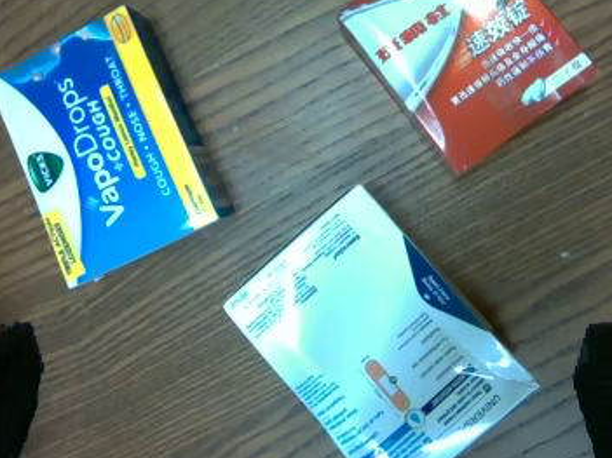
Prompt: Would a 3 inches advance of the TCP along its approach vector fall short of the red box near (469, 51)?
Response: yes

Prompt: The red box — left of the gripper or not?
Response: no

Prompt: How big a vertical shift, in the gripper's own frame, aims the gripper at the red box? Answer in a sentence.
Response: Seen from the wrist camera, the red box sits off the gripper axis vertically, at 0.4 inches up.

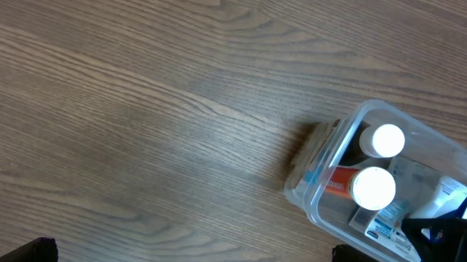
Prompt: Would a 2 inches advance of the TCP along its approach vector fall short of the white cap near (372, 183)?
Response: yes

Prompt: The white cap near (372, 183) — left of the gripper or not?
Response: no

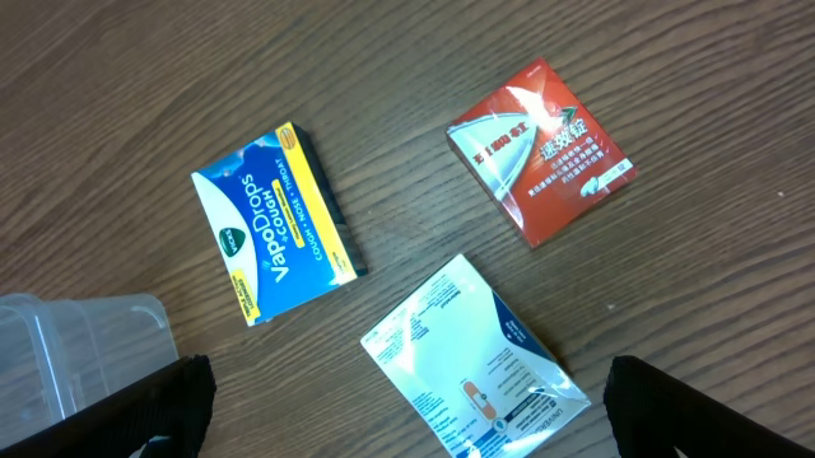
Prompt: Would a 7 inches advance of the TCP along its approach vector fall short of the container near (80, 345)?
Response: no

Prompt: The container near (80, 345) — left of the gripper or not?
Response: yes

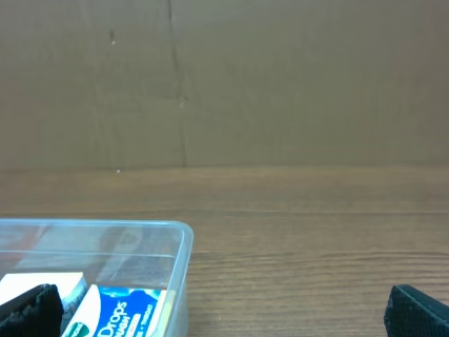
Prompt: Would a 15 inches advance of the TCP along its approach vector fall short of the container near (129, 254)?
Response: no

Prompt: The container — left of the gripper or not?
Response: yes

